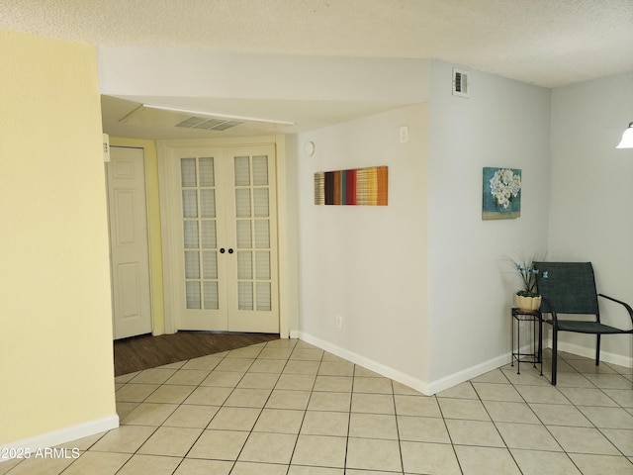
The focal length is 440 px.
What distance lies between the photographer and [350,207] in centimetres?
371

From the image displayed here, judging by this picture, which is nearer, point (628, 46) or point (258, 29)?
point (258, 29)

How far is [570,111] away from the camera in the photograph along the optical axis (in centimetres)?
382

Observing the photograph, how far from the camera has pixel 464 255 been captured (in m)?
3.31

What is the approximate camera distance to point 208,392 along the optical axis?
10.7 ft

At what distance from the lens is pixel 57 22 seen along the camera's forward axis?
2.23m

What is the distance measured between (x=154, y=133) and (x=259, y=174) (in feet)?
3.51

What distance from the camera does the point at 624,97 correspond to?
11.5ft

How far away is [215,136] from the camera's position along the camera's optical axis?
14.2 feet

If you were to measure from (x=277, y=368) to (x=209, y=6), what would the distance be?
2.73m

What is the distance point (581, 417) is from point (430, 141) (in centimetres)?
206

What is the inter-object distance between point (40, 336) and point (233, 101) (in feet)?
6.05

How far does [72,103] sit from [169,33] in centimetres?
69

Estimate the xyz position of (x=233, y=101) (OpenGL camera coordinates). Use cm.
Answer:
(-55, 90, -290)

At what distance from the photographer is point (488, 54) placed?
2947 mm

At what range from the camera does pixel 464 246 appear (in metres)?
3.30

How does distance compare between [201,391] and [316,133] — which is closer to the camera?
[201,391]

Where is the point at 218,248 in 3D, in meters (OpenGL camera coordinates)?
(-1.05, -0.12, -4.64)

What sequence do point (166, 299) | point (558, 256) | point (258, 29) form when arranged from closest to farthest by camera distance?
1. point (258, 29)
2. point (558, 256)
3. point (166, 299)

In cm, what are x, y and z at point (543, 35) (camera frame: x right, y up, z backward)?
(136, 121, -262)

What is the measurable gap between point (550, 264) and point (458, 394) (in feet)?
4.81

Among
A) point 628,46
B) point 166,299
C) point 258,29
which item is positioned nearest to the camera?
point 258,29

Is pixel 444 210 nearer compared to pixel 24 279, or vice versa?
pixel 24 279
